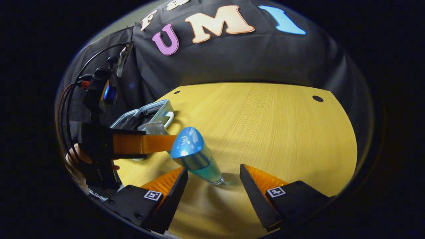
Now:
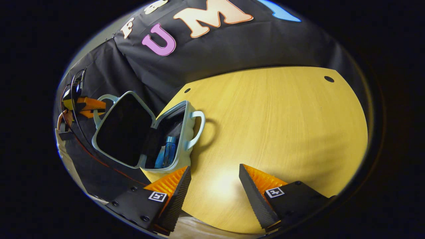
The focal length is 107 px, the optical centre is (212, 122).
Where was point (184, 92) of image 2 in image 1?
[173, 93]
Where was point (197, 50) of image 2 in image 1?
[194, 55]
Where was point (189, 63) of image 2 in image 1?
[185, 66]
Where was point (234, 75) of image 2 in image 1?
[222, 85]
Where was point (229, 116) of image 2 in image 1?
[199, 119]
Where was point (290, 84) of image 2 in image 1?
[271, 98]
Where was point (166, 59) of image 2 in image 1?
[167, 59]
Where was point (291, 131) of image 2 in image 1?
[253, 142]
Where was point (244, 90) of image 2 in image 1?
[223, 99]
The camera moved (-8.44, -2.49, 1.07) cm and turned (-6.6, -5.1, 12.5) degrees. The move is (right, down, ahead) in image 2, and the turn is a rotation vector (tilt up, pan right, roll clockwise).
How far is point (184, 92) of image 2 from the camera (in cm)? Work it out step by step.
In image 1: (173, 93)
Lens distortion: too large to triangulate
Depth by eye ≈ 78.8 cm
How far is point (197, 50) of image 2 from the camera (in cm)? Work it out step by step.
In image 1: (194, 55)
Lens distortion: too large to triangulate
Depth by eye ≈ 52.0 cm
